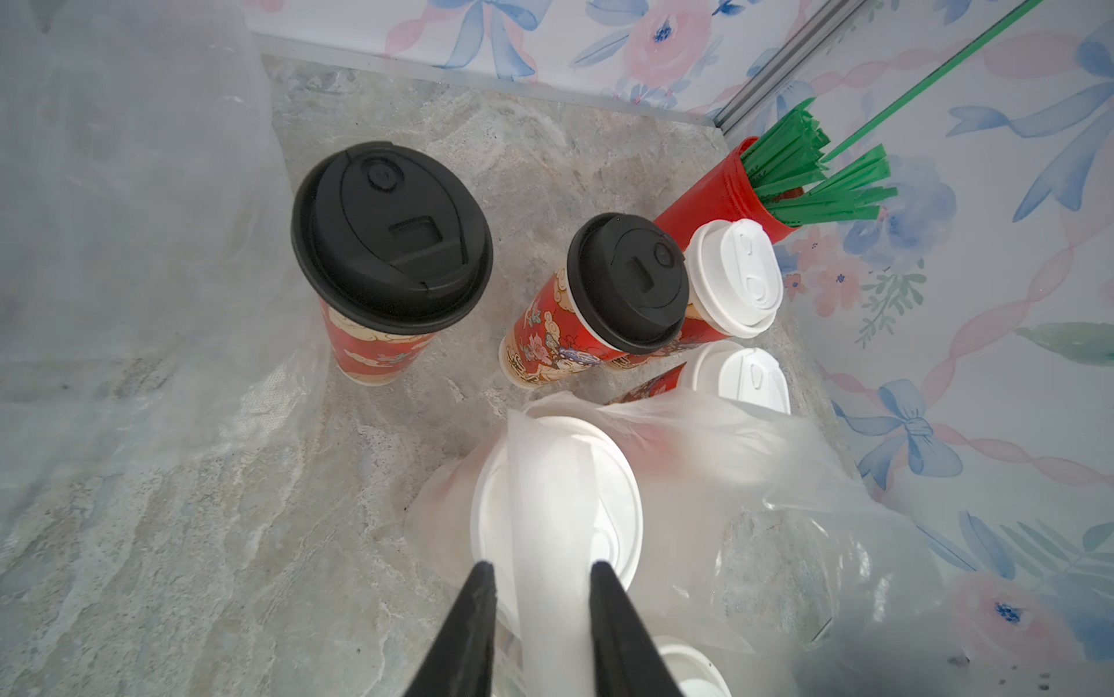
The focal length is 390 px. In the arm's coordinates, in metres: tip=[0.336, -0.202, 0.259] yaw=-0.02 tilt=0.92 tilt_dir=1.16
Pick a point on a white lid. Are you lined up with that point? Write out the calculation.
White lid: at (617, 538)
Where the gripper would land if lowered vertically: (406, 532)
Offset right in the picture ≈ 0.068 m
Offset up in the picture ≈ 0.002 m
Picture right, in the arm's axes = (cos(yaw), sin(yaw)) = (cos(-0.02), sin(-0.02)) = (1.000, -0.020)
Picture up, in the arm's axes = (-sin(yaw), cos(yaw)) = (0.020, 1.000)
Move = offset right * picture right + offset up * picture up = 0.068 * (1.000, -0.020) + 0.002 * (0.020, 1.000) = (0.068, 0.001) m
Target = tip + move = (0.336, -0.202) + (0.068, 0.001) = (0.404, -0.201) m
Length of the move = sqrt(0.068^2 + 0.001^2) = 0.068 m
Lined up (within 0.02 m)? 0.068 >= 0.02, so no
